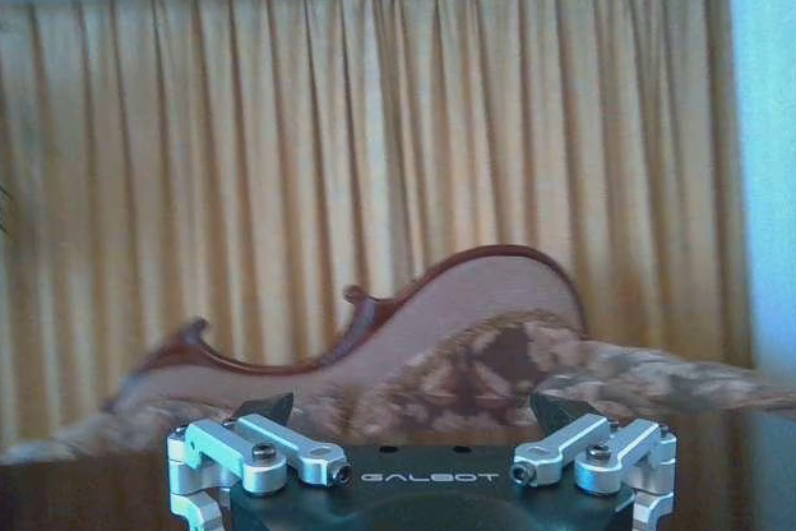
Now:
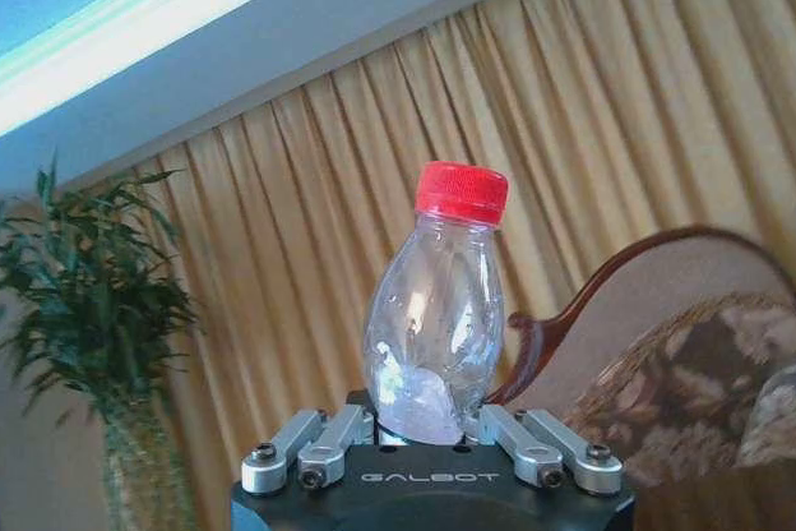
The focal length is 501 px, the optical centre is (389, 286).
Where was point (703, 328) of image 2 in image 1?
[507, 334]
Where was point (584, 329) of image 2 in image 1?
[411, 315]
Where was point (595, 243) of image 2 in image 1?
[442, 241]
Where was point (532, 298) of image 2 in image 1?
[373, 276]
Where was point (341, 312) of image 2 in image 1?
[177, 246]
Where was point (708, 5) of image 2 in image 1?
[583, 65]
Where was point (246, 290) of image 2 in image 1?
[72, 195]
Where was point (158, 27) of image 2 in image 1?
out of view
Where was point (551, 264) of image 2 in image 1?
[399, 252]
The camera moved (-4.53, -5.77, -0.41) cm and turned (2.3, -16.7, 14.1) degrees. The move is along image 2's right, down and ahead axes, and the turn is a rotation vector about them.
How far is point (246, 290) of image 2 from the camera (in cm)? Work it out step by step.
Match in image 1: (72, 195)
Lens distortion: small
With the camera's turn undone = (72, 195) rotated by (-2.3, 16.7, -14.1) degrees = (240, 279)
Disparity in y = 279 - 290 = -11 px
Pixels from centre = 279 - 286 = -7 px
Depth = (focal length × move down - pixels from centre × move ahead) / disparity = (501 × (-5.77) - (-7) × (-0.41)) / (-11) = (-2890.77 - 2.87) / (-11) = -2893.64 / (-11) = 263.1 cm
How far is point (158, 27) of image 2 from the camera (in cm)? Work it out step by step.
Match in image 1: out of view, so can't triangulate
Depth ≈ 178.2 cm
